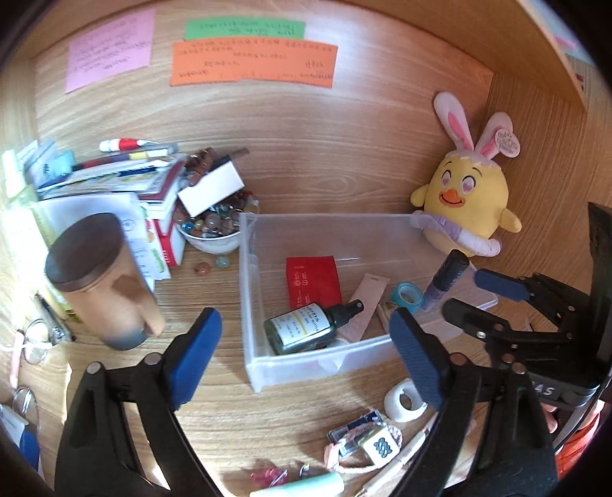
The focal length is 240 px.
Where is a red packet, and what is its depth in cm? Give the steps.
Position in the image: (311, 276)
Edge pixels: (287, 283), (338, 280)
Size in the image = √((338 − 287)² + (283 − 280)²) = 51 px
Physical size ≈ 5.7 cm
Distance = focal length × physical size / size in the image = 240 × 5.7 / 51 = 26.8 cm
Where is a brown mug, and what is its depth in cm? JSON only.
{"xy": [111, 309], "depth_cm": 13.8}
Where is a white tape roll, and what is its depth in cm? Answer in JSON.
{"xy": [396, 411], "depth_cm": 15.5}
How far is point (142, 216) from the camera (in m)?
0.19
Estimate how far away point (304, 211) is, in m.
0.38
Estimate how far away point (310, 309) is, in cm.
19.5
